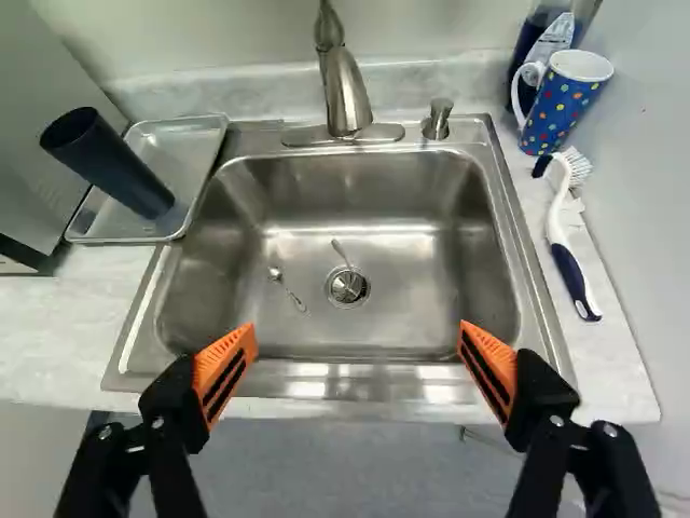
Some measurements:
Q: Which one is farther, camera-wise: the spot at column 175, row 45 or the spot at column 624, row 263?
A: the spot at column 175, row 45
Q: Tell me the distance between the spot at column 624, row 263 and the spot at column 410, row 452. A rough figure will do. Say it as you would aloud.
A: thirty-nine inches
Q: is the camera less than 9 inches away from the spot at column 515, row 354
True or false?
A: true
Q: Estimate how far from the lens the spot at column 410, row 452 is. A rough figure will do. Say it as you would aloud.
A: thirty-nine inches
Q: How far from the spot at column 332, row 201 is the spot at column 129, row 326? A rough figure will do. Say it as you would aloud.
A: eighteen inches
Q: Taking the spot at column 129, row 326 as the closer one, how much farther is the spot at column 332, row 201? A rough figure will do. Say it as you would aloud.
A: ten inches
